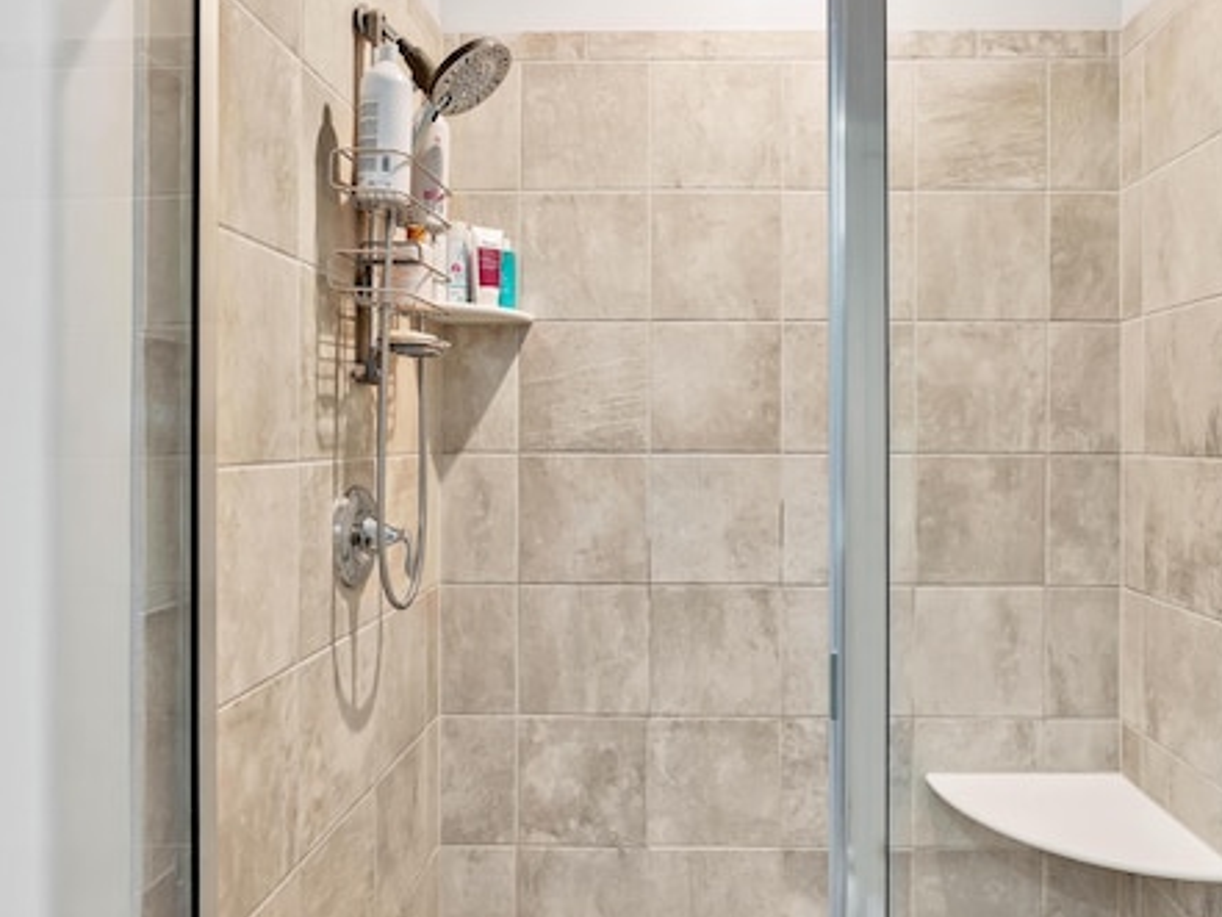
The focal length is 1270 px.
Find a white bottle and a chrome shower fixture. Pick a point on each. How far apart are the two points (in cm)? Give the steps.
White bottle: at (383, 131), depth: about 236.8 cm
Chrome shower fixture: at (378, 306), depth: about 248.1 cm
Offset across the image: about 31.6 cm
Depth offset = 248.1 - 236.8 = 11.3 cm
Straight-line distance = sqrt(offset across the image^2 + depth offset^2) = sqrt(31.6^2 + 11.3^2) = 33.6 cm
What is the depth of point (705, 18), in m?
3.191
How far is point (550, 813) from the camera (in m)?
3.199
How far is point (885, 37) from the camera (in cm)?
175.4
